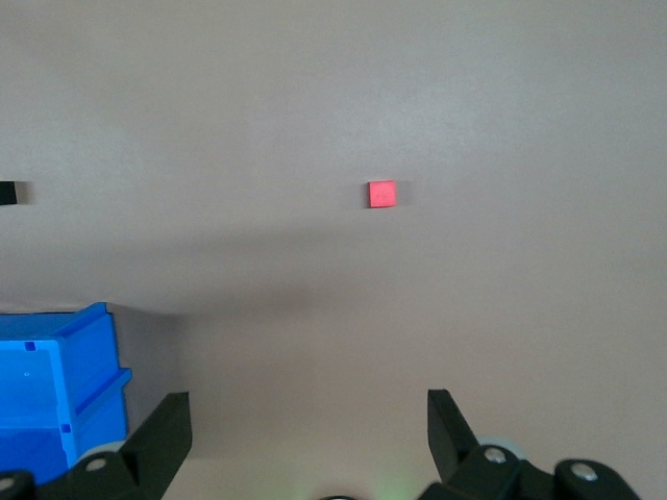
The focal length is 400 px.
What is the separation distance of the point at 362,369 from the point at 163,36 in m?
0.580

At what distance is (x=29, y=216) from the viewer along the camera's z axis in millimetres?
627

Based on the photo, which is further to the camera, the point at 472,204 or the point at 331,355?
the point at 331,355

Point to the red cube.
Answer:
(383, 194)

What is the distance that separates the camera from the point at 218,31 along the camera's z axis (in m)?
0.561

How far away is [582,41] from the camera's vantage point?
1.784 ft

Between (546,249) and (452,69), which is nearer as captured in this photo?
(452,69)

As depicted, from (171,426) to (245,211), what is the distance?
0.502 metres

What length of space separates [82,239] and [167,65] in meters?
0.299

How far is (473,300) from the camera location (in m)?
0.625

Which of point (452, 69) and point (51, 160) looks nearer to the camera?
point (452, 69)

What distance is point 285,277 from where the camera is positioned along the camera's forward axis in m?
0.631

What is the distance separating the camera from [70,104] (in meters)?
0.590

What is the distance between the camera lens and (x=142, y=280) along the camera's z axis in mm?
641

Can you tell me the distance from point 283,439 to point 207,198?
0.423 meters

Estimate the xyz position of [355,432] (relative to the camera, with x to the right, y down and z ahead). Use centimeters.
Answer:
(3.4, 30.7, 68.1)

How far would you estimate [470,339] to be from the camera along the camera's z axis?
63.8 centimetres

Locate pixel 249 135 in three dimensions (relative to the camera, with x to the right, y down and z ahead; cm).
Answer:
(-12.6, -16.9, 58.9)
